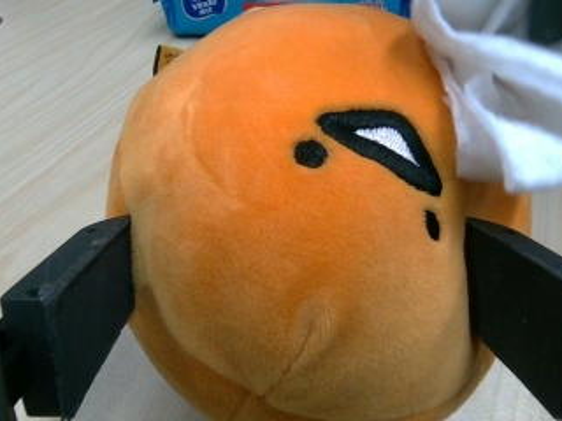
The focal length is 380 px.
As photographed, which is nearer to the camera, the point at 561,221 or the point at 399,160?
the point at 399,160

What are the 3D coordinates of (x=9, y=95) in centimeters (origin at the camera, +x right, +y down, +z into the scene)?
(-19.1, -8.1, 25.6)

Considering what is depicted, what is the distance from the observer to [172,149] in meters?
0.075

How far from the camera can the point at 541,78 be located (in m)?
0.081

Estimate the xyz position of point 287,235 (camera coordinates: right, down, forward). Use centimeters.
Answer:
(0.1, 0.5, 7.4)

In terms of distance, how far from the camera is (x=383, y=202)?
3.08 inches

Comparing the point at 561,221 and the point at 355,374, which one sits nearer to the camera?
the point at 355,374

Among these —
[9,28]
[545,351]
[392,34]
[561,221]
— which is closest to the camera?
[545,351]

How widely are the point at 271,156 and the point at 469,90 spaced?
0.047 meters

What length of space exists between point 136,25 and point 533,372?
0.376 meters

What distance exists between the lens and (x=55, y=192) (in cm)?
19.3

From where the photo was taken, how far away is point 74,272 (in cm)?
6.2

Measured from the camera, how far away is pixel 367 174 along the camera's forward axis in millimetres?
75

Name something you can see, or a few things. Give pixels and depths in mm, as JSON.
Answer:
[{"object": "wipe", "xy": [517, 113], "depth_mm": 87}, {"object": "plush", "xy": [281, 246], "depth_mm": 74}]

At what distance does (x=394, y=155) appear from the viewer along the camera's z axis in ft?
0.248

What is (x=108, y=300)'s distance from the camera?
2.84 inches

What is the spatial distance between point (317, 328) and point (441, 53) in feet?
0.208

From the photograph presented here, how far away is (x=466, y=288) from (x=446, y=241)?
1.2 cm
